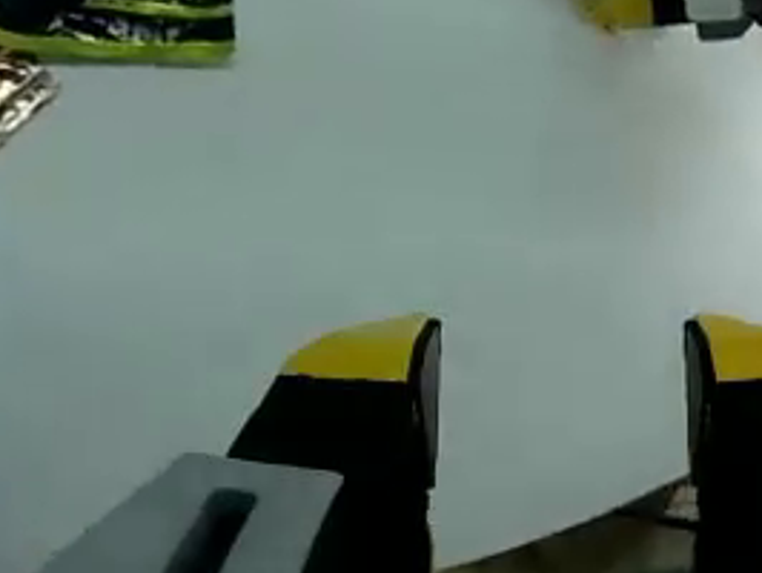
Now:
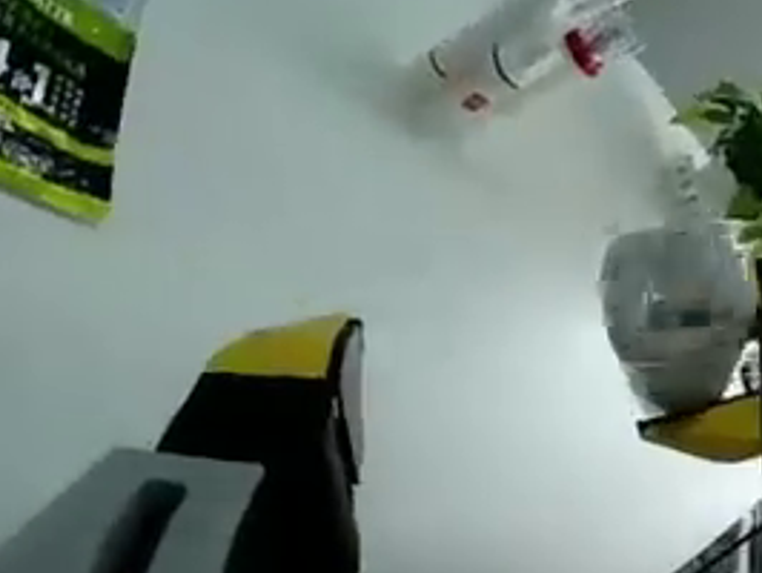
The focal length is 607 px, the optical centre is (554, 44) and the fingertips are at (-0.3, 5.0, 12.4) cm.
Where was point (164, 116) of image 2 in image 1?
out of view
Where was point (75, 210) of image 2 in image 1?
[206, 57]
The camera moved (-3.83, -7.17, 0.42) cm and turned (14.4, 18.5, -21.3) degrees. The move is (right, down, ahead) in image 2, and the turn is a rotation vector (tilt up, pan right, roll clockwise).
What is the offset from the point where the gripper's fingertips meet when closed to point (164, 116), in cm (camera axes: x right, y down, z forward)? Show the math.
In image 1: out of view, so can't triangulate
Estimated depth ~ 22.8 cm
Right of the camera ~ -17.3 cm
Down from the camera ~ 3.2 cm
From the fingertips = (right, down, depth) - fingertips = (-17.3, 3.2, 22.8) - (-0.3, 5.0, 12.4) = (-17.0, -1.8, 10.4) cm
Is that point where the fingertips would close? no
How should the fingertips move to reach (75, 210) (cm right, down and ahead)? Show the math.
In image 1: (206, 57)
Lens distortion: too large to triangulate
Estimated depth ~ 16.1 cm
Right of the camera ~ -17.1 cm
Down from the camera ~ 6.0 cm
From the fingertips = (right, down, depth) - fingertips = (-17.1, 6.0, 16.1) - (-0.3, 5.0, 12.4) = (-16.8, 1.0, 3.7) cm
Is that point where the fingertips would close? no
